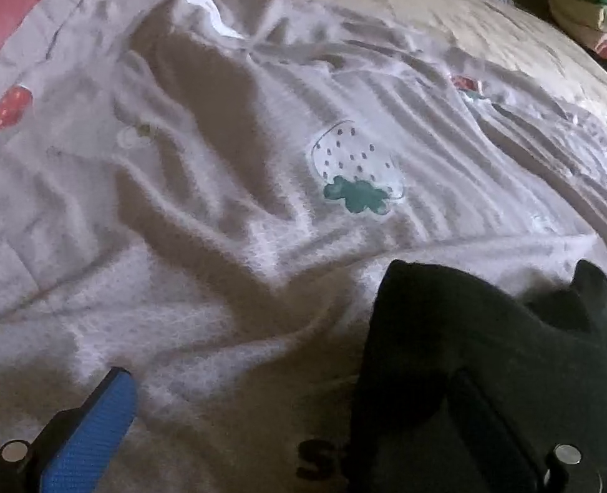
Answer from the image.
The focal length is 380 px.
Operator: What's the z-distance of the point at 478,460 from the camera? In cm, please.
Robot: 7.7 centimeters
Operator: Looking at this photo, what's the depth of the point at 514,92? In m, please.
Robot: 0.404 meters
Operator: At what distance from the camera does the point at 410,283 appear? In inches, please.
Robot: 4.9 inches
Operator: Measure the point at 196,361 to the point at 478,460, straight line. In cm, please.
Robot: 10.0 centimeters
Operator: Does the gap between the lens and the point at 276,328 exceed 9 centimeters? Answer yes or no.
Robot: Yes
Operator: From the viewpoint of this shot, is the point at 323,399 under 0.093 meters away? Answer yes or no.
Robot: No
